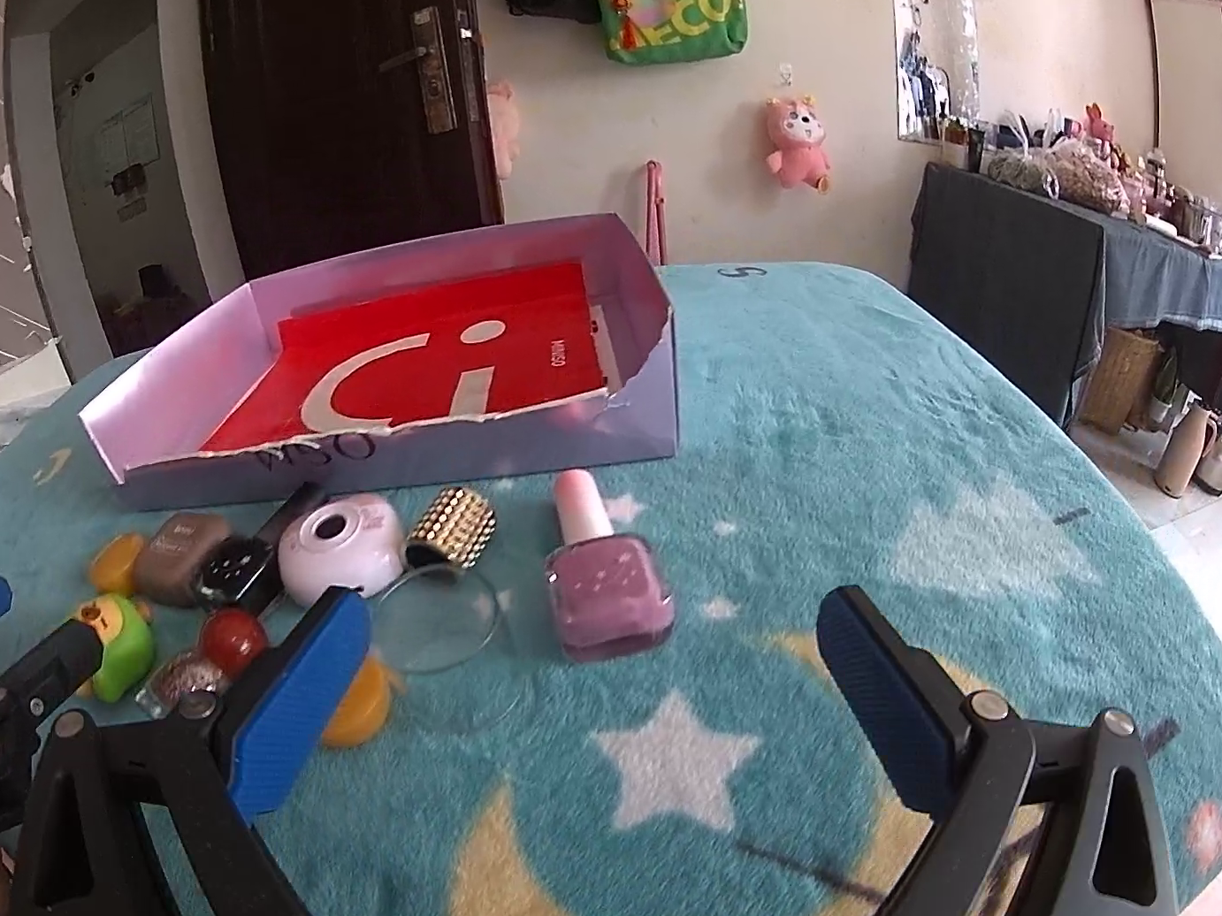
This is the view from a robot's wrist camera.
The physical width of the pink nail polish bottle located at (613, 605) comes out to 1.3 inches.
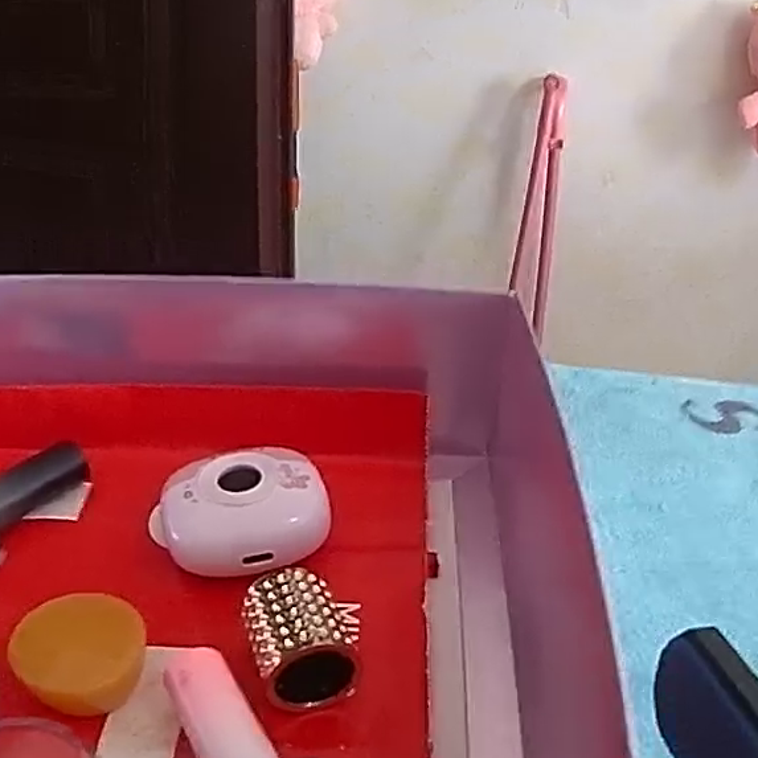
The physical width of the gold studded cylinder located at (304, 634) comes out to 1.1 inches.
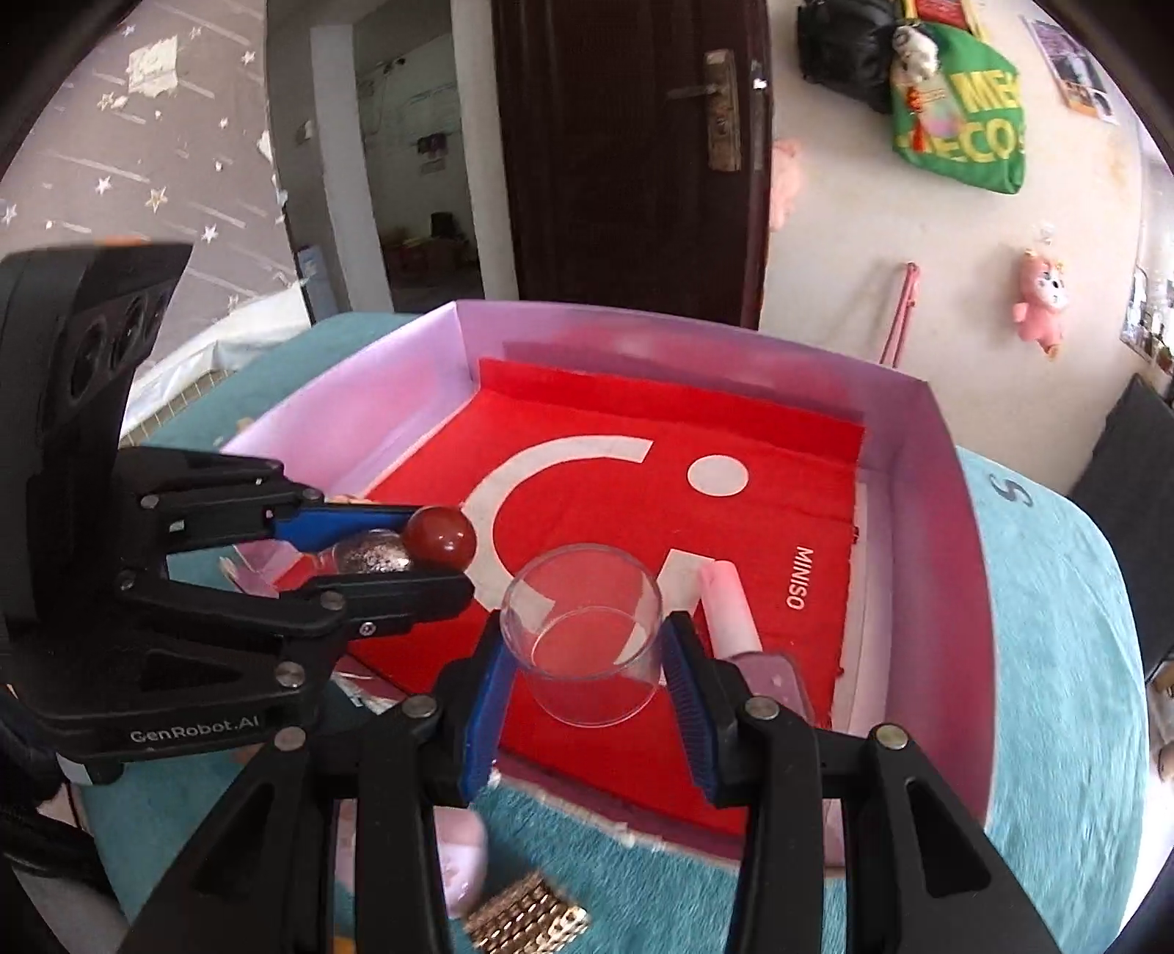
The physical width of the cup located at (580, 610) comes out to 1.4 inches.
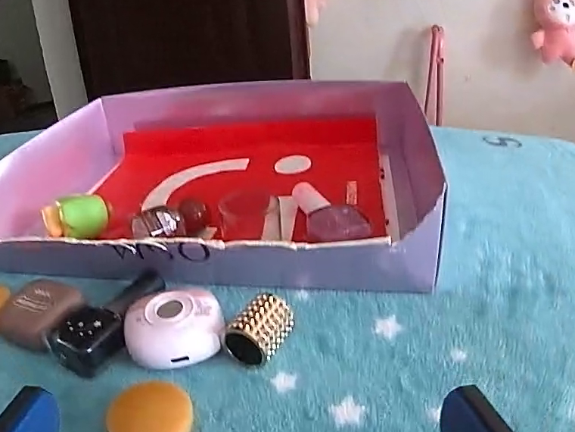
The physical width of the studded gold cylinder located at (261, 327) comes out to 0.9 inches.
